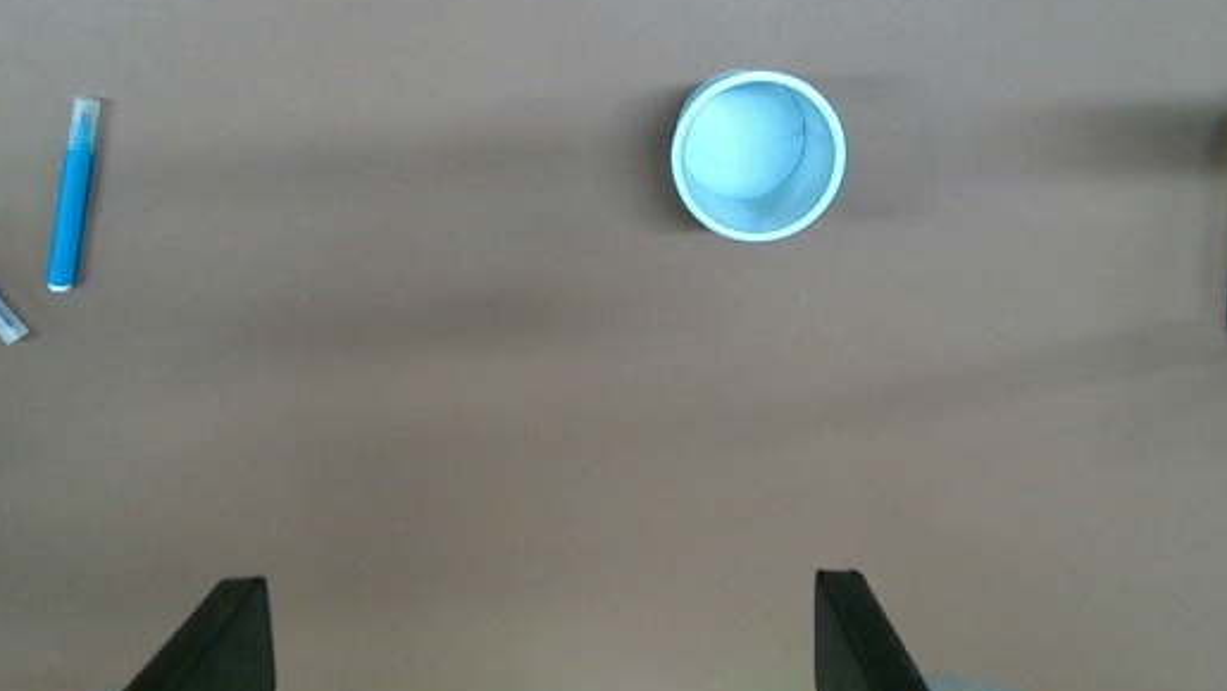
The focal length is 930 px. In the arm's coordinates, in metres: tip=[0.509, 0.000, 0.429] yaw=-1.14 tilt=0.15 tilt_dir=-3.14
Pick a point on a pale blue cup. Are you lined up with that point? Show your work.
Pale blue cup: at (756, 156)
Spot straight below the gripper: (625, 175)
Gap right in the image ≈ 0.082 m
Gap up in the image ≈ 0.013 m
Image right, in the arm's axes = (cos(yaw), sin(yaw)) = (cos(-1.14), sin(-1.14)) = (0.418, -0.909)
Image up, in the arm's axes = (-sin(yaw), cos(yaw)) = (0.909, 0.418)
Move = gap right * image right + gap up * image up = 0.082 * (0.418, -0.909) + 0.013 * (0.909, 0.418) = (0.046, -0.069) m
Target = tip + move = (0.509, 0.000) + (0.046, -0.069) = (0.555, -0.069) m
Distance to move = sqrt(0.046^2 + (-0.069)^2) = 0.083 m
Lined up (within 0.02 m)? 0.083 >= 0.02, so no
